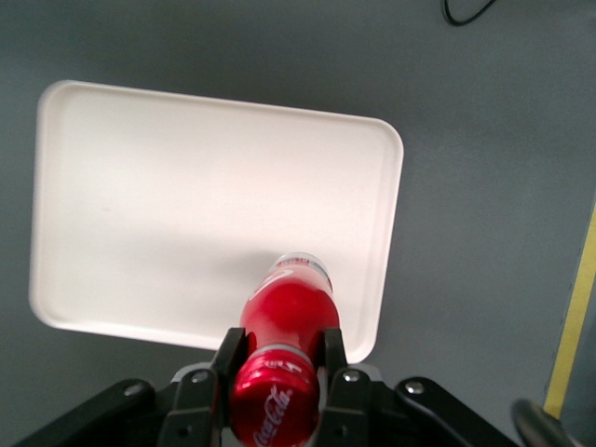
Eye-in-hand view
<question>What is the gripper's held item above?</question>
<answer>The red bottle is held over the edge of the white tray.</answer>
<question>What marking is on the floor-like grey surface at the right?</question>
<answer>A yellow stripe</answer>
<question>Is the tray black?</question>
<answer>No, the tray is white.</answer>
<question>How far does the camera sit from the spot at <174, 271>? A rough figure will do.</question>
<answer>about 15 inches</answer>
